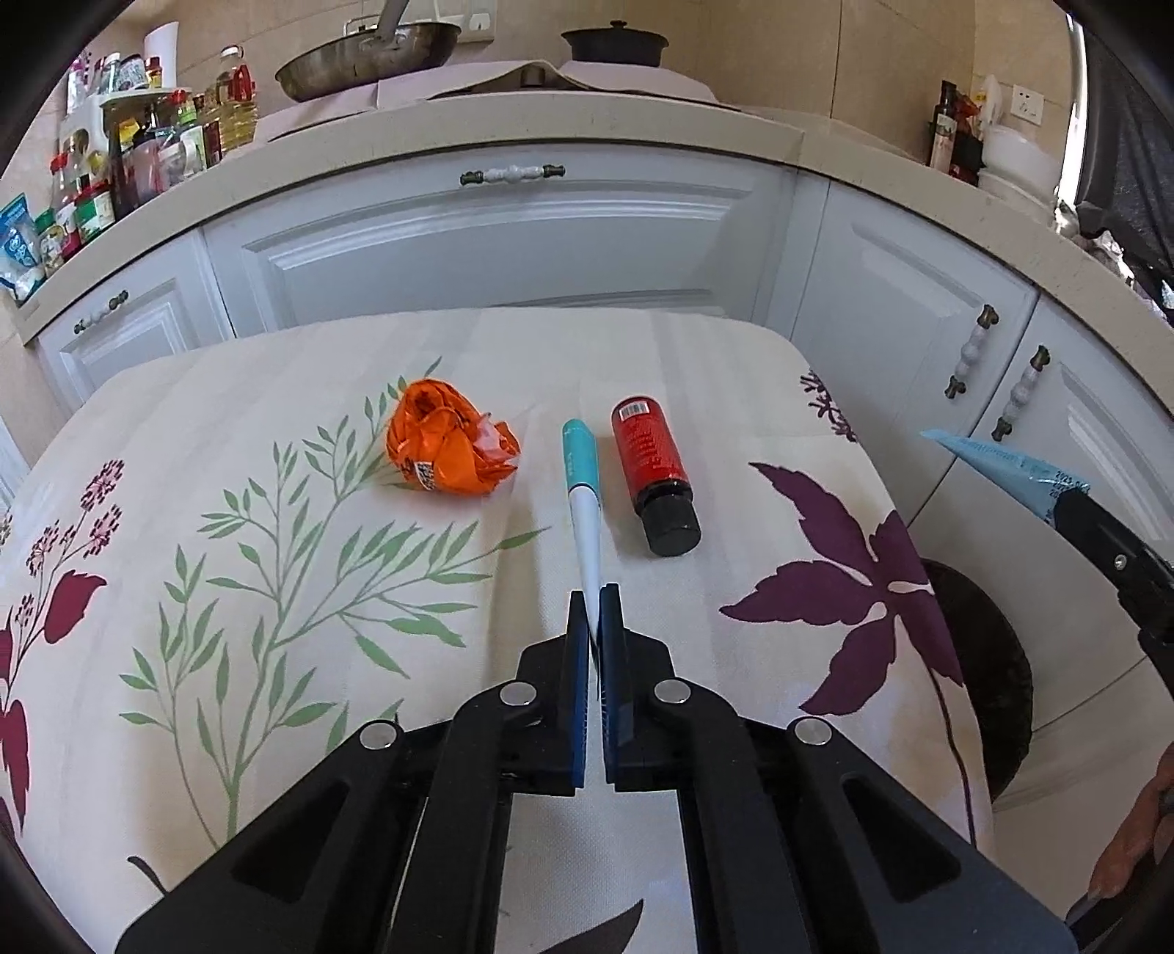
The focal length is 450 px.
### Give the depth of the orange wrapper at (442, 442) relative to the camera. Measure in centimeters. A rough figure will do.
approximately 16cm

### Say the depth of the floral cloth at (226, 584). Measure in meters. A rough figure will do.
approximately 0.14m

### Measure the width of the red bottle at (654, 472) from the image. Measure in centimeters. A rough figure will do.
approximately 2cm

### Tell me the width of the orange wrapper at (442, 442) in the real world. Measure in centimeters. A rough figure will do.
approximately 4cm

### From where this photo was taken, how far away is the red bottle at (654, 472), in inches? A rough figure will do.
approximately 7in

